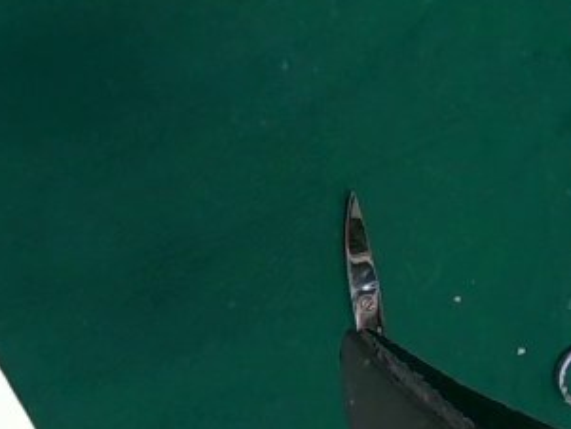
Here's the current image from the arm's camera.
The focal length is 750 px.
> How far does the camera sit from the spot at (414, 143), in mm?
279 mm.
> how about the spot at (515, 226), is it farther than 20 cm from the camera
yes
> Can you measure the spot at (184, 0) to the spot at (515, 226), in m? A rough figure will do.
approx 0.15 m
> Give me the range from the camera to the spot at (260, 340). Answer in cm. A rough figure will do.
About 28 cm from the camera.
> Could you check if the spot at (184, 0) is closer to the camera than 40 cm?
yes
